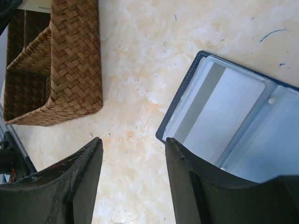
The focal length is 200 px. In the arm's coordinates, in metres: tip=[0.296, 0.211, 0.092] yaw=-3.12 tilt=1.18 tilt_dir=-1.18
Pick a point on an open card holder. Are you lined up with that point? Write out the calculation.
Open card holder: pixel (297, 126)
Spot straight below the gripper: (186, 143)
Error right in the image ≈ 0.093 m
Error up in the image ≈ 0.010 m
Image right, in the arm's axes = (cos(yaw), sin(yaw)) = (cos(-3.12), sin(-3.12)) = (-1.000, -0.022)
Image up, in the arm's axes = (-sin(yaw), cos(yaw)) = (0.022, -1.000)
Move = error right × image right + error up × image up = 0.093 × (-1.000, -0.022) + 0.010 × (0.022, -1.000) = (-0.093, -0.012) m
Target = tip + move = (0.296, 0.211) + (-0.093, -0.012) = (0.203, 0.199) m
Distance to move = √((-0.093)² + (-0.012)²) = 0.094 m
Lined up (within 0.02 m)? 0.094 ≥ 0.02, so no
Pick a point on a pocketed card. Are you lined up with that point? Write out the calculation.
Pocketed card: pixel (222, 112)
Spot straight below the gripper: (186, 143)
Error right in the image ≈ 0.043 m
Error up in the image ≈ 0.026 m
Image right, in the arm's axes = (cos(yaw), sin(yaw)) = (cos(-3.12), sin(-3.12)) = (-1.000, -0.022)
Image up, in the arm's axes = (-sin(yaw), cos(yaw)) = (0.022, -1.000)
Move = error right × image right + error up × image up = 0.043 × (-1.000, -0.022) + 0.026 × (0.022, -1.000) = (-0.042, -0.027) m
Target = tip + move = (0.296, 0.211) + (-0.042, -0.027) = (0.254, 0.184) m
Distance to move = √((-0.042)² + (-0.027)²) = 0.050 m
Lined up (within 0.02 m)? 0.050 ≥ 0.02, so no
